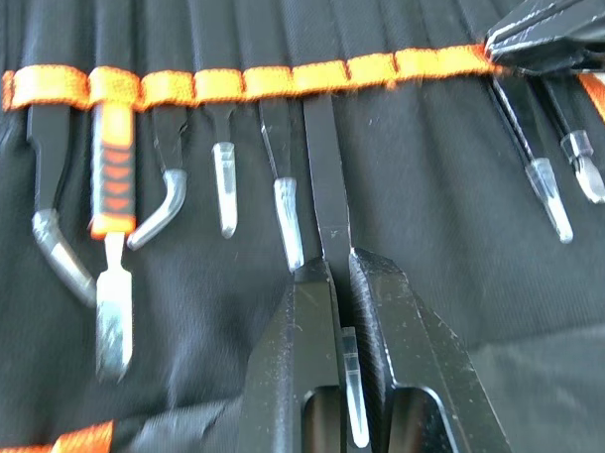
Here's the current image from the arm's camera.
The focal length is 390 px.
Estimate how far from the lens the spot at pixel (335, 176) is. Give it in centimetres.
approximately 10.8 centimetres
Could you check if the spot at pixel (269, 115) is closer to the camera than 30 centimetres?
yes
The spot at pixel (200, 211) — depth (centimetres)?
approximately 10.3 centimetres
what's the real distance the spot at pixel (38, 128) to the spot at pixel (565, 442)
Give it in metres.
approximately 0.154 metres
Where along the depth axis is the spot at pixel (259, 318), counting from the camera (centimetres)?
approximately 9.5 centimetres
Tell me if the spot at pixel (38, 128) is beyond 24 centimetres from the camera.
no
